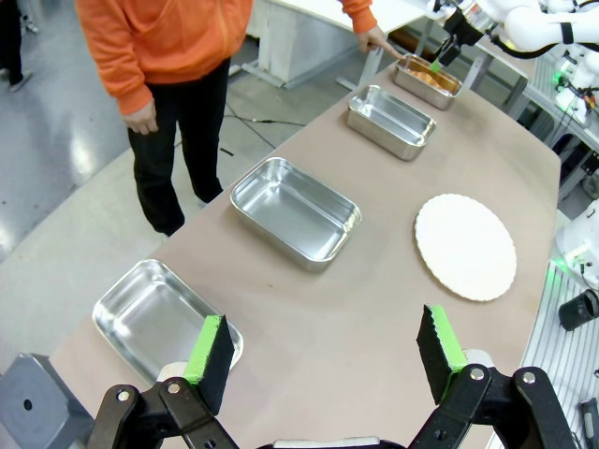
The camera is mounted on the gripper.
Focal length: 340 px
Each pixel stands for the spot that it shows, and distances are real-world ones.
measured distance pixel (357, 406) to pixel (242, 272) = 253 mm
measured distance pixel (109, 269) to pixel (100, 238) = 186 mm
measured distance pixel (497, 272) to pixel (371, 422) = 357 mm
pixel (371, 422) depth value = 405 mm
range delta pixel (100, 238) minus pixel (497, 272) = 897 mm
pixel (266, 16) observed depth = 1863 mm
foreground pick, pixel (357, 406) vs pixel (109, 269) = pixel (357, 406)
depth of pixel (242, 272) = 497 mm
